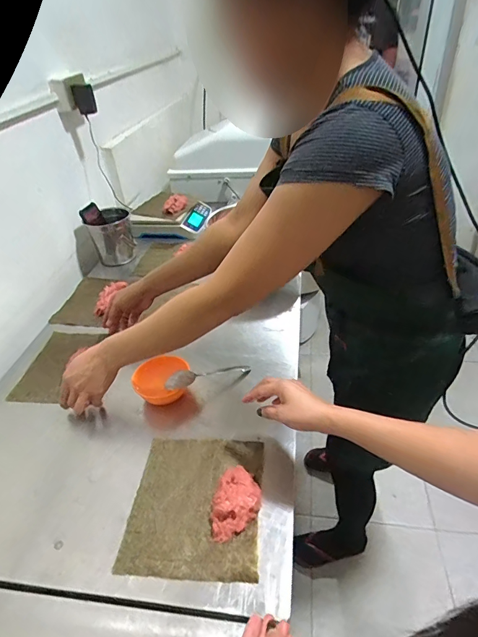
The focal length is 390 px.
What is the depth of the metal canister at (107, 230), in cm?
115.2
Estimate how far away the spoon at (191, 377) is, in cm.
73.8
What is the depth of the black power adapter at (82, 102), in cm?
106.5
